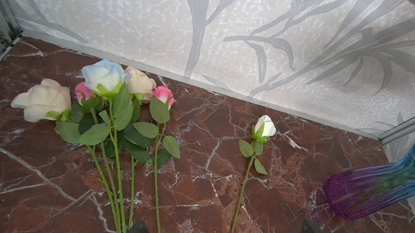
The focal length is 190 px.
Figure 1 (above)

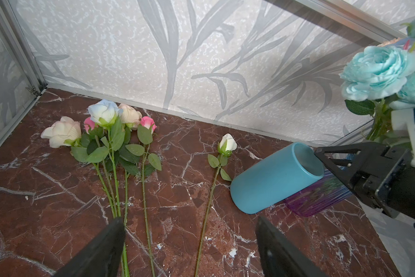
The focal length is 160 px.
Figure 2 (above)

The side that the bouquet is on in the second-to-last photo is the left.
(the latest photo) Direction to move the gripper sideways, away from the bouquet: left.
